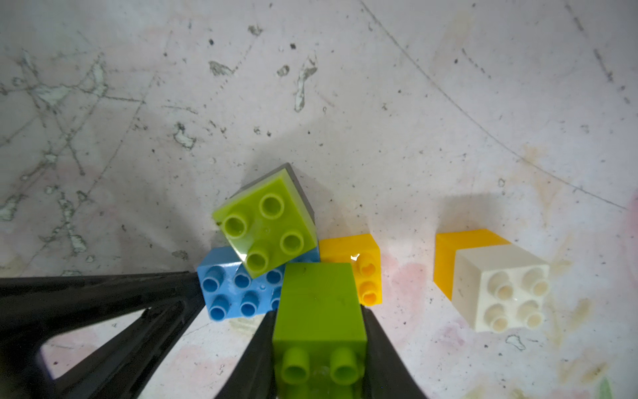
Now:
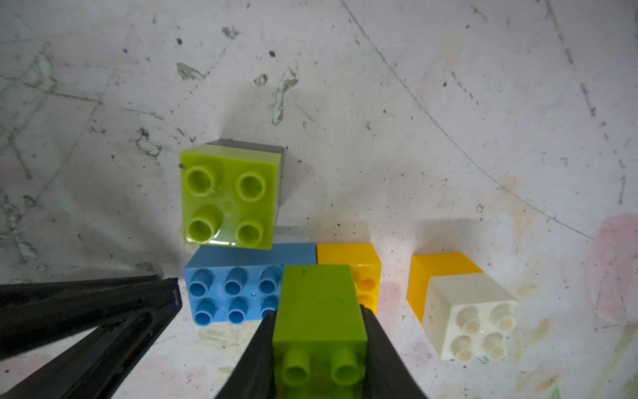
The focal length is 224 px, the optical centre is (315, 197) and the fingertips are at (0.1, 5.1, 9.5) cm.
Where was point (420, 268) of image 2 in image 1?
[446, 244]
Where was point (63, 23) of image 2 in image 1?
[114, 35]
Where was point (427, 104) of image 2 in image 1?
[440, 81]
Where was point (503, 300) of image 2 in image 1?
[535, 264]
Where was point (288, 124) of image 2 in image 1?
[309, 110]
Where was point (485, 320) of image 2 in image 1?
[518, 286]
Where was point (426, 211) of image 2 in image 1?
[447, 188]
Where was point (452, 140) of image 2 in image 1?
[467, 114]
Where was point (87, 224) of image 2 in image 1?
[130, 216]
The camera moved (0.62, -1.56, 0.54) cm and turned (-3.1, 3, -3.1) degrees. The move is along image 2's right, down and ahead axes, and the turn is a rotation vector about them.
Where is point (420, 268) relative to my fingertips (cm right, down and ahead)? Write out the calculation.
Match in image 1: (446, 244)
Lens distortion: small
With the camera's turn undone = (446, 244) rotated by (3.1, -3, 3.1) degrees = (427, 237)
Parallax in y = 237 - 268 = -31 px
Pixels from centre = 237 - 197 = 40 px
Depth = (focal length * move down - pixels from centre * move ahead) / parallax = (224 * (-1.56) - 40 * 0.54) / (-31) = (-349.44 - 21.6) / (-31) = -371.04 / (-31) = 12.0 cm
Right of the camera ~ 5.6 cm
Down from the camera ~ 3.6 cm
Offset = (right, down, depth) - fingertips = (5.6, 3.6, 12.0) - (0.1, 5.1, 9.5) = (5.5, -1.5, 2.5) cm
Between the fingers? no
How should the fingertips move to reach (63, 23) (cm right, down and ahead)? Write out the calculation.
Match in image 1: (114, 35)
Lens distortion: small
With the camera's turn undone = (114, 35) rotated by (3.1, -3, 3.1) degrees = (92, -6)
Parallax in x = 92 - 63 = 29 px
Pixels from centre = 92 - 315 = -223 px
Depth = (focal length * move right - pixels from centre * move ahead) / parallax = (224 * 0.62 - (-223) * 0.54) / 29 = (138.88 - (-120.42)) / 29 = 259.3 / 29 = 8.9 cm
Right of the camera ~ -10.1 cm
Down from the camera ~ -6.5 cm
Offset = (right, down, depth) - fingertips = (-10.1, -6.5, 8.9) - (0.1, 5.1, 9.5) = (-10.2, -11.6, -0.6) cm
Between the fingers? no
